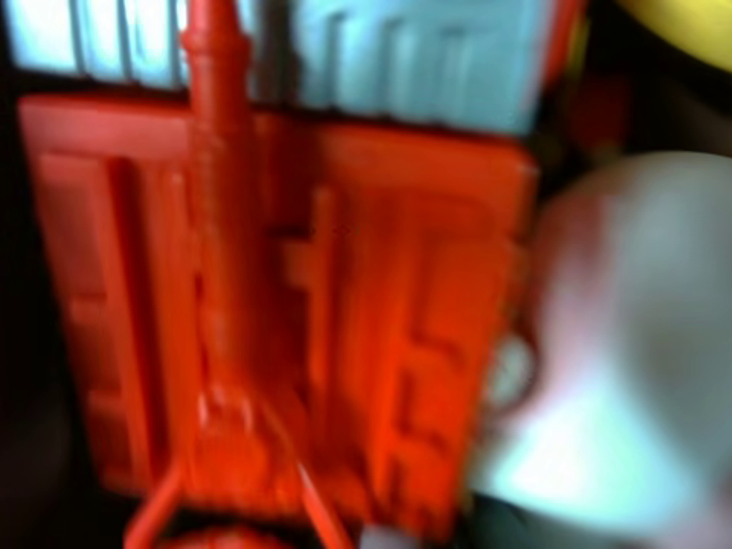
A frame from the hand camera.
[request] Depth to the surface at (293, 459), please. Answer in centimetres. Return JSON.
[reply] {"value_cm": 5.9}
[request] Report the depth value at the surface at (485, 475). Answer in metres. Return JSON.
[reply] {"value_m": 0.067}
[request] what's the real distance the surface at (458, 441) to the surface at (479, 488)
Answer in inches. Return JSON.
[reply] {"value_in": 0.5}
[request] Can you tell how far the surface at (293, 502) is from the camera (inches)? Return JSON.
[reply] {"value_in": 2.4}
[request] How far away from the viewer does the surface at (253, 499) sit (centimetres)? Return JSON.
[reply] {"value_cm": 6.2}
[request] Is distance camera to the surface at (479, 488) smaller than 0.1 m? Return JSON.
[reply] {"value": true}
